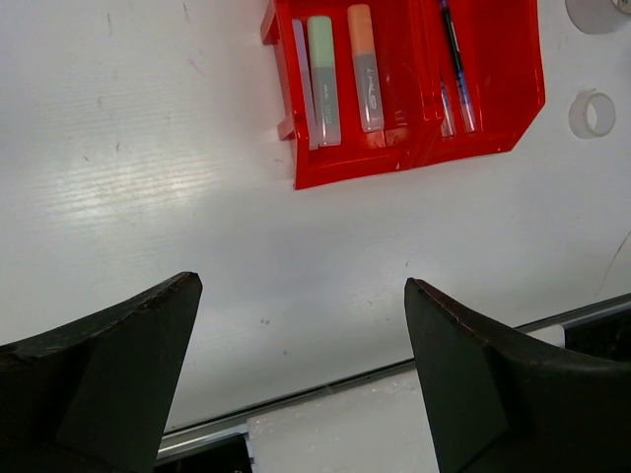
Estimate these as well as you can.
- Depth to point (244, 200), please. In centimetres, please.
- approximately 37.2 centimetres
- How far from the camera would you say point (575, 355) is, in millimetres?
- approximately 75 millimetres
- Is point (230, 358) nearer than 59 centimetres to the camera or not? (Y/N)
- Y
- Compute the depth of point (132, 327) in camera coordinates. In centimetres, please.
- approximately 9.8 centimetres
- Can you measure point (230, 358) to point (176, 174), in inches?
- approximately 7.3 inches
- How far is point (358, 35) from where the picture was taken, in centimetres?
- approximately 36.7 centimetres
